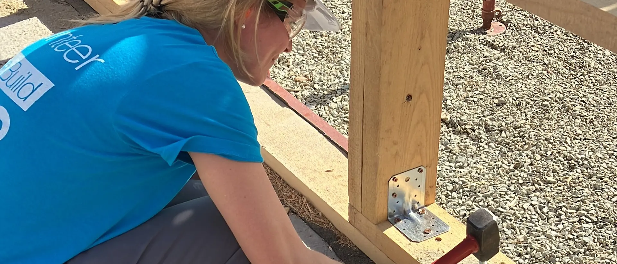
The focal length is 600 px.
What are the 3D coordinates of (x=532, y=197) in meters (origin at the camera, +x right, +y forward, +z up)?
(0.96, 2.58, -0.28)

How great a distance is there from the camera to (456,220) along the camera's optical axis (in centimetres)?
221

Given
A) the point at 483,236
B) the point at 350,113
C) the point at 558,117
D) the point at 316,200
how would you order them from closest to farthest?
the point at 483,236, the point at 350,113, the point at 316,200, the point at 558,117

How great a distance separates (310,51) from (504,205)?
5.44ft

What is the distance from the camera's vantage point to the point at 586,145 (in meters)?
2.86

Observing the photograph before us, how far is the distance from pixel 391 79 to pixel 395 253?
0.69 m

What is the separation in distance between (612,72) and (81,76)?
3043 millimetres

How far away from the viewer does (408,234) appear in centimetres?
216

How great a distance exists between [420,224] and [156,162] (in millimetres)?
1151

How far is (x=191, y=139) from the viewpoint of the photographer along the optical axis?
122 centimetres

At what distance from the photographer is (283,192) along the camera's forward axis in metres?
2.65

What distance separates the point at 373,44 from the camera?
175cm

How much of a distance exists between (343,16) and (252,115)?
9.35ft

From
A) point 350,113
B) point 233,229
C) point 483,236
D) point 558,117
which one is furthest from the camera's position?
point 558,117

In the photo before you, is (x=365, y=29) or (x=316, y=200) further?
(x=316, y=200)

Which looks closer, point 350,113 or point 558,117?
point 350,113

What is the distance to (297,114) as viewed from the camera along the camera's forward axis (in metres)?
2.92

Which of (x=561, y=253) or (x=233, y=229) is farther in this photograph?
(x=561, y=253)

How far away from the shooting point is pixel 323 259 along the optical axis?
158cm

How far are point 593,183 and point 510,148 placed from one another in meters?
0.39

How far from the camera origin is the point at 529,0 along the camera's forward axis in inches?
57.1

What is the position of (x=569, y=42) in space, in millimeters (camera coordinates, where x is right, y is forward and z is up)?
(1604, 3713, 552)

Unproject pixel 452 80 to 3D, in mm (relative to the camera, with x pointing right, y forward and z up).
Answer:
(806, 3385, 288)
